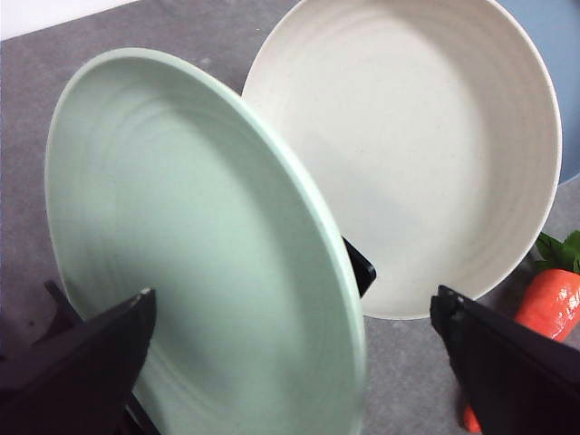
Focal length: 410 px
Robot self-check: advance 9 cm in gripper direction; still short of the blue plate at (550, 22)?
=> yes
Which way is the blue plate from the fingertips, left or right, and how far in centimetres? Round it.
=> right by 19 cm
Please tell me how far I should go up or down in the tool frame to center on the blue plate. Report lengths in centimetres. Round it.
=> up by 10 cm
